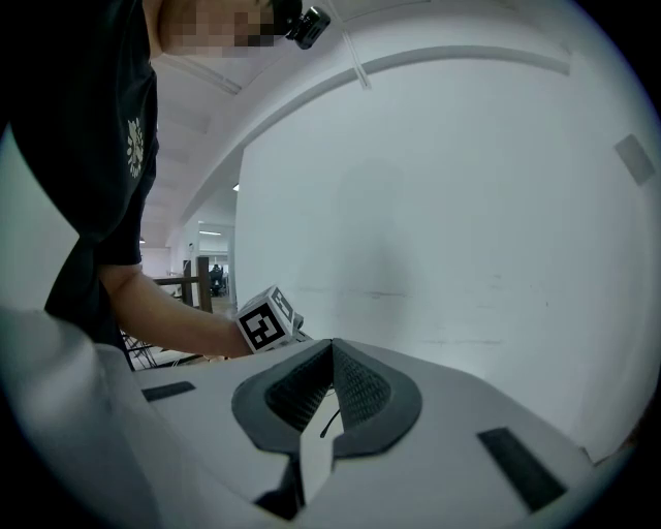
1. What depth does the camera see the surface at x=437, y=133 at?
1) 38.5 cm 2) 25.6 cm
1
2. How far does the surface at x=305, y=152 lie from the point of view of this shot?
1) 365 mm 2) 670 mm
2
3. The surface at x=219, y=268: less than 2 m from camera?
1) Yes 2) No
2
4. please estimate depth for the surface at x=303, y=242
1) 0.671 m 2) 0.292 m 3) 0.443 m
1
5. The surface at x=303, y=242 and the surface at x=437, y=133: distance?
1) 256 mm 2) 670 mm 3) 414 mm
2
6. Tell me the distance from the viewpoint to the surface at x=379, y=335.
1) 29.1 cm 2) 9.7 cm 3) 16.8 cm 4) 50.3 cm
4
